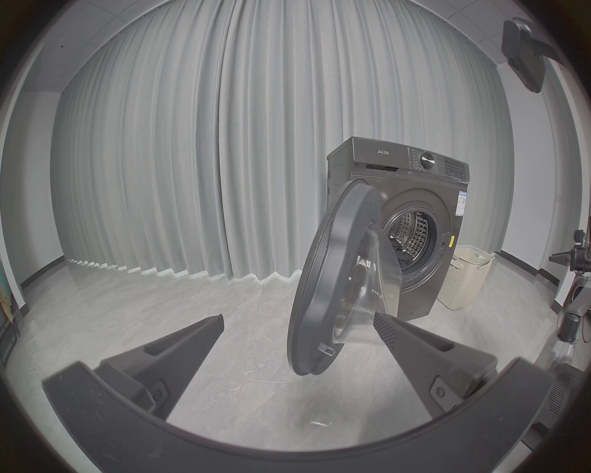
Q: Less than 500mm from the camera: is that where point x=166, y=267 is?
A: No.
Q: Would you say point x=174, y=216 sits under 500mm away from the camera?
A: No.
Q: Identify whichever of point x=278, y=302 and point x=351, y=318 lies farther from the camera.
A: point x=278, y=302
Q: What's the distance from my viewpoint to point x=430, y=185, in millimeters? Roughly is fine. Leave out the unit.
A: 473
Q: Not the pixel distance, the real one: how far is point x=424, y=134 from point x=166, y=267, in millimeters? Roughly is fine. Leave out the unit.
A: 2355
Q: From this vantage point, how far off is point x=295, y=268, in millimeters? Roughly is fine. Leave out the unit.
A: 1212
Q: what depth is point x=424, y=134 at
Answer in millimeters. Roughly is fine. Leave out the unit.
A: 851
Q: Between point x=174, y=216 and point x=295, y=268, how far is it, in millimeters? Roughly is fine. Leave out the unit.
A: 1001
